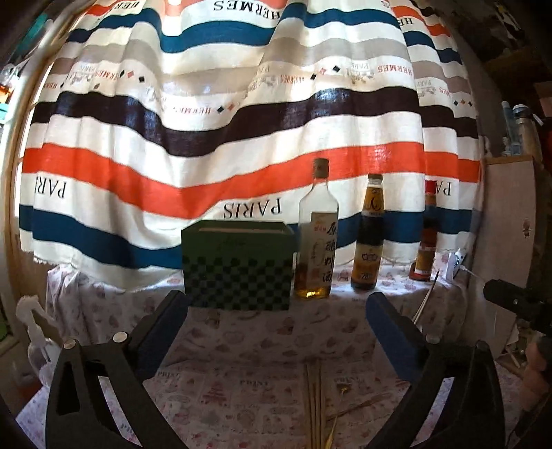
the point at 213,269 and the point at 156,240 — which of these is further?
the point at 156,240

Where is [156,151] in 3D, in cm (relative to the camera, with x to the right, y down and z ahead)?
(-23.1, -15.6, 34.7)

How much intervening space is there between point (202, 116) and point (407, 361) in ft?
1.600

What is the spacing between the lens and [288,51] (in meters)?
0.316

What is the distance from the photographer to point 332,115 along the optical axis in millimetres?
360

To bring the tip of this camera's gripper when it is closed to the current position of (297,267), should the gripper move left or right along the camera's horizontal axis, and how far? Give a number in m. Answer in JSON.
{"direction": "right", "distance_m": 0.042}

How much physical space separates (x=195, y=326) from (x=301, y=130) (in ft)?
1.403

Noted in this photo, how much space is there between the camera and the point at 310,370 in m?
0.353

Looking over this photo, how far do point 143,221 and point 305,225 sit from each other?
0.298 metres

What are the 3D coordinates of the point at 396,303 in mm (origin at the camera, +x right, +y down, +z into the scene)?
(262, 155, 382)

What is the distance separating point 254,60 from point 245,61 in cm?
1.8

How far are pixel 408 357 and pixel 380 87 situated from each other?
48.9cm

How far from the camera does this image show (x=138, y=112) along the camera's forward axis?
11.62 inches

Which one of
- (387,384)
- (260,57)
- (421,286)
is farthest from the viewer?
(421,286)

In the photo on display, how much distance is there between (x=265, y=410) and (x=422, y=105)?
2.464 feet

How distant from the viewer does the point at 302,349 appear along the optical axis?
371mm

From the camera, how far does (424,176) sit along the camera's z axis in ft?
1.146

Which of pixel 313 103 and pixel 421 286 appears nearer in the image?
pixel 313 103

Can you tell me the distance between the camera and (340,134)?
37.1 cm

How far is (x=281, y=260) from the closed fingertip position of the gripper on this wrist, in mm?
191

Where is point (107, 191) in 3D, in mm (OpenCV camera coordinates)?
(-319, -74, 308)

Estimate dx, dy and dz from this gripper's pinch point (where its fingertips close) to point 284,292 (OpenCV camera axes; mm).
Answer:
(17, 65, 202)

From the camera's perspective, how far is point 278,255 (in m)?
0.319

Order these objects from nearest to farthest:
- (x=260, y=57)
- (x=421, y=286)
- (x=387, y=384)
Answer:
(x=387, y=384), (x=260, y=57), (x=421, y=286)

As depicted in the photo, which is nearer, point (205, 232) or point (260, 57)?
point (205, 232)

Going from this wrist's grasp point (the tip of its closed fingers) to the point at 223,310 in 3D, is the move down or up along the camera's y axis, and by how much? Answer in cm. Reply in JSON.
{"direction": "down", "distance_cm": 10.3}

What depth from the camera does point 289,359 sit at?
37.2 cm
